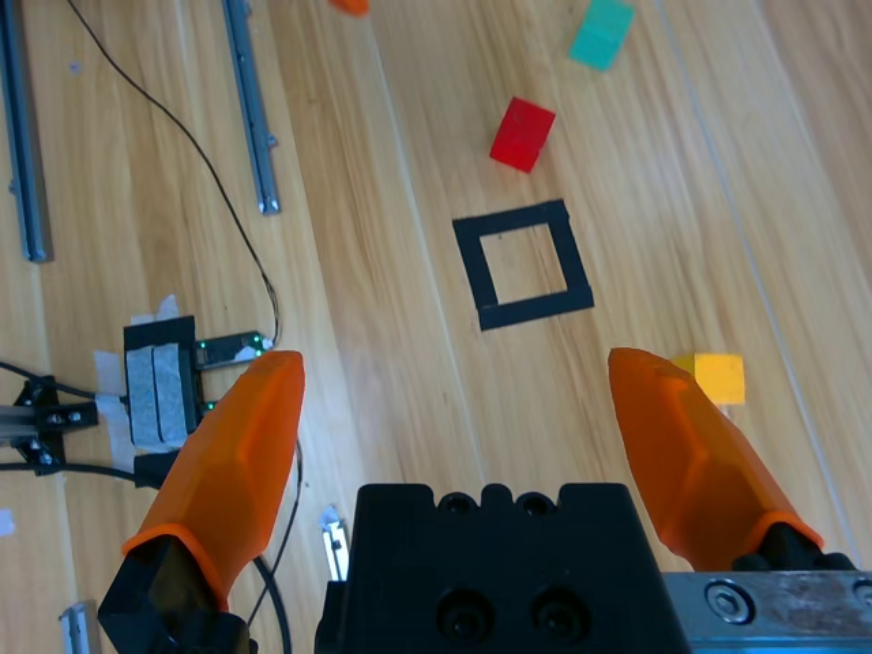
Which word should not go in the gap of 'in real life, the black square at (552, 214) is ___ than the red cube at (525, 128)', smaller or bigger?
smaller
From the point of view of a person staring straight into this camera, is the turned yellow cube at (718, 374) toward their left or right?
left
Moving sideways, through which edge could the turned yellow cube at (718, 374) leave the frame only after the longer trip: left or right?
left
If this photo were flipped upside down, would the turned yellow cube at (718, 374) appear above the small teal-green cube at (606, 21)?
yes
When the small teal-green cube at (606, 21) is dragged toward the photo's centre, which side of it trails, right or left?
right
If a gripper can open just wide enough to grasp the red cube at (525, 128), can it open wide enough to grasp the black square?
no
